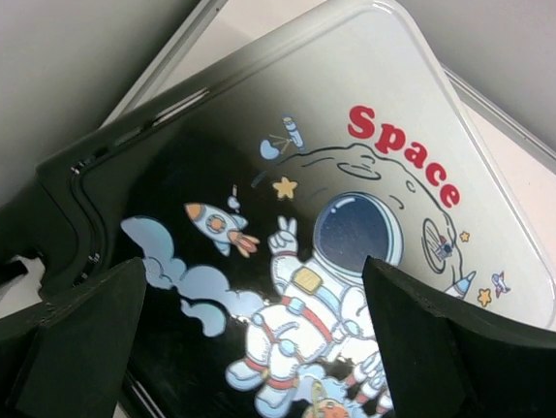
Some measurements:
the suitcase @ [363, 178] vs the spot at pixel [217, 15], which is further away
Looks like the spot at pixel [217, 15].
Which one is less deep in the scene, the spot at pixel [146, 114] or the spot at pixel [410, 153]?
The spot at pixel [146, 114] sits closer.
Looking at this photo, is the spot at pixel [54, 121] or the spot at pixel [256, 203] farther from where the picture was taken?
The spot at pixel [54, 121], by depth.
